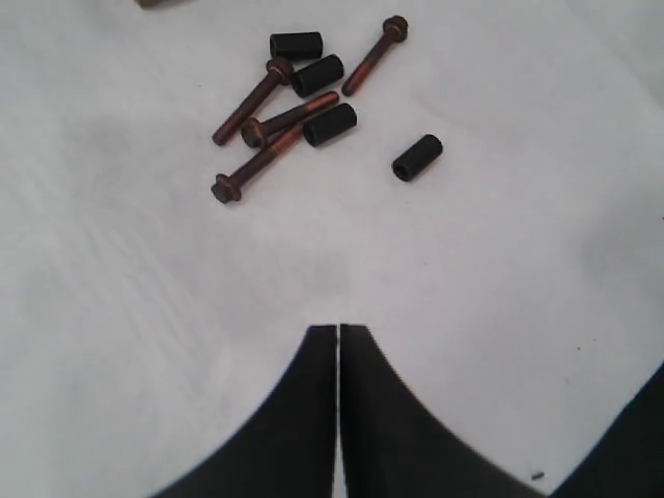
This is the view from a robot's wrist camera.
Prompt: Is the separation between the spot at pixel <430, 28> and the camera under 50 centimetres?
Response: Yes

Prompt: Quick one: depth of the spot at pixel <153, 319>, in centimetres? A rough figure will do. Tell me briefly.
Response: The spot at pixel <153, 319> is at a depth of 28 centimetres.

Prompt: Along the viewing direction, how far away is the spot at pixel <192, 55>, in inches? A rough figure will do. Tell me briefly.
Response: The spot at pixel <192, 55> appears at a camera distance of 13 inches.

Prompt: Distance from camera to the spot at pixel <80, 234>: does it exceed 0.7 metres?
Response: No

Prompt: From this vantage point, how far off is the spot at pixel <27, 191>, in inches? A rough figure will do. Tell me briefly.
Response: The depth of the spot at pixel <27, 191> is 11 inches.

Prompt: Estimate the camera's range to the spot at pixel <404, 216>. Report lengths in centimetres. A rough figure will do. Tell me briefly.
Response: The distance between the lens and the spot at pixel <404, 216> is 33 centimetres.

